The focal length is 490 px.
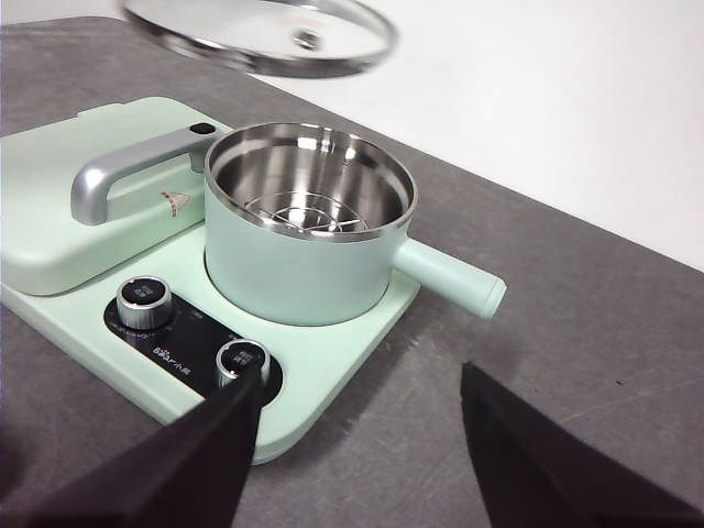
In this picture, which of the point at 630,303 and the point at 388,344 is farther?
the point at 630,303

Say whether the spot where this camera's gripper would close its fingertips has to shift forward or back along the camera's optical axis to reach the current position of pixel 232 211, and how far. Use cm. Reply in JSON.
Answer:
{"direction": "forward", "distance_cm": 20.5}

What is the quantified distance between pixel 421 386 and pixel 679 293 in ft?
1.332

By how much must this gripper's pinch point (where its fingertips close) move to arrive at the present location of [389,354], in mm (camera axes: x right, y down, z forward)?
(25, 53, 319)

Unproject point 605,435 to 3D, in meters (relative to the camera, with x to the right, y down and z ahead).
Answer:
(0.207, 0.146, 0.422)

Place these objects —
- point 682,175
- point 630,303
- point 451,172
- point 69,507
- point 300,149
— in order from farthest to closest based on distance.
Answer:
1. point 451,172
2. point 682,175
3. point 630,303
4. point 300,149
5. point 69,507

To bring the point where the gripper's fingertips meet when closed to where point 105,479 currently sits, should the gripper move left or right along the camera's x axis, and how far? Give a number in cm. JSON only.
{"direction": "left", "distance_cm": 3.9}

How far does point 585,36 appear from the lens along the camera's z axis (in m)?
0.632

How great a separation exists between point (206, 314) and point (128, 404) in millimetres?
83

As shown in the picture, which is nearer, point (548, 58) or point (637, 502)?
point (637, 502)

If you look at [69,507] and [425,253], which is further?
[425,253]

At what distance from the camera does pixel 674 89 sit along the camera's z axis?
61.0 centimetres

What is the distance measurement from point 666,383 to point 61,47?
98.1 centimetres

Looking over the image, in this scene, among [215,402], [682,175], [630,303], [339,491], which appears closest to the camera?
[215,402]

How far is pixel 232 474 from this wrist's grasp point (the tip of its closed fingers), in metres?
0.037

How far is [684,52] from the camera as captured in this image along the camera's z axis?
588 millimetres

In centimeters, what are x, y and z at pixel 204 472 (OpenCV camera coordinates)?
(-2.7, 3.7, 8.7)

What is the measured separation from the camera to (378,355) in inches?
17.25

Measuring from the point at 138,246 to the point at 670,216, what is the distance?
0.656 meters

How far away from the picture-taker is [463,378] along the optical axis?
0.400 feet

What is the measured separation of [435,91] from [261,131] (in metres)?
0.431

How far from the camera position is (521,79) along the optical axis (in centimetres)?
69.2

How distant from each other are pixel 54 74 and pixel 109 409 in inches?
24.09

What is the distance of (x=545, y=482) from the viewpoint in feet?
0.255

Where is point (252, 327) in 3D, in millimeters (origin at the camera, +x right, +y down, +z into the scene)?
(-79, 47, 361)

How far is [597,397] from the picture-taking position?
0.454 meters

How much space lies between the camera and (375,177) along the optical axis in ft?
1.356
